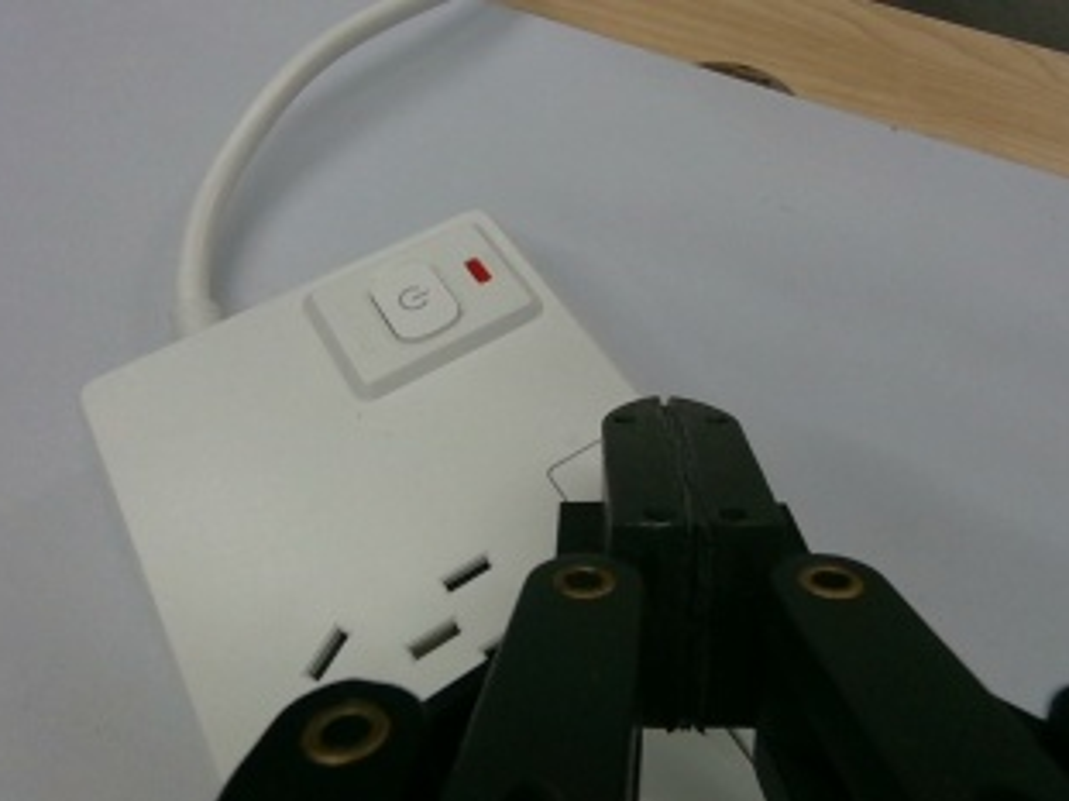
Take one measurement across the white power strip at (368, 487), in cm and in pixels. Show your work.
True size: about 8.3 cm
Opposite edges: (150, 586), (620, 375)
Size in pixels = sqrt((620 - 150)^2 + (586 - 375)^2) = 515 px
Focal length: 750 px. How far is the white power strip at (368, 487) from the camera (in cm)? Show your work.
Depth = focal length * true size / size in pixels = 750 * 8.3 / 515 = 12.1 cm
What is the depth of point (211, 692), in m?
0.107
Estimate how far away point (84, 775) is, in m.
0.122
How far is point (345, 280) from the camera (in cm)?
14.4
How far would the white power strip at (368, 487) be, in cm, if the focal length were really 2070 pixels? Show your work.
Depth = focal length * true size / size in pixels = 2070 * 8.3 / 515 = 33.4 cm
